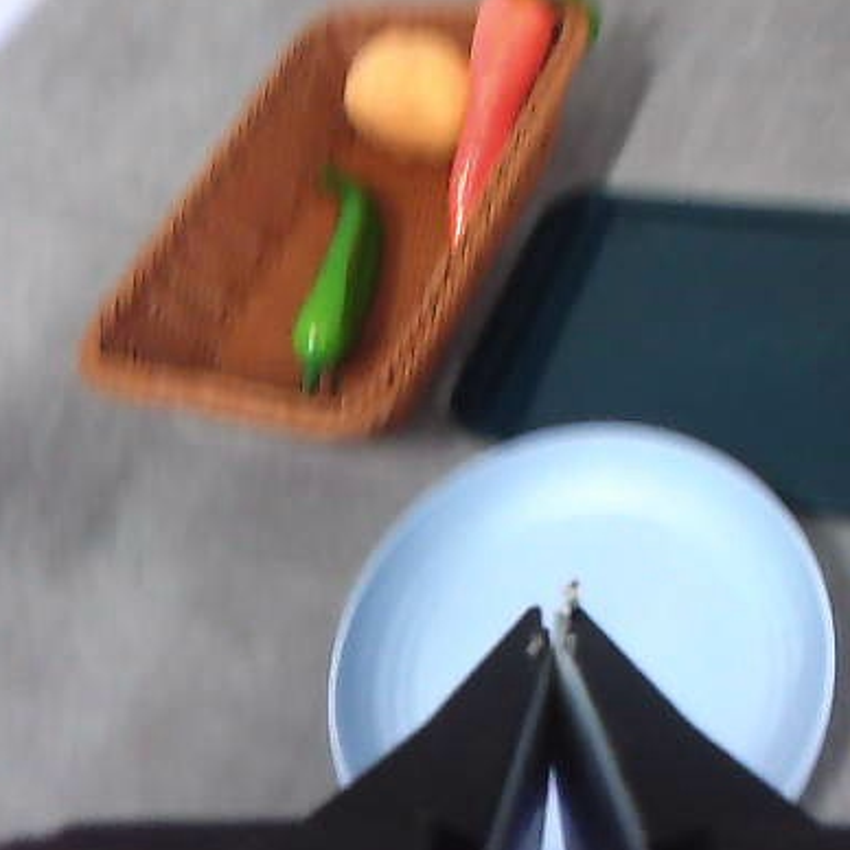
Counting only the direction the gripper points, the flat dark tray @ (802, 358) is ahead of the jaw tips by 31.8cm.
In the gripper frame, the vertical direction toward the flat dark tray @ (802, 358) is down.
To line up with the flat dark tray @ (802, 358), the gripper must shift right.
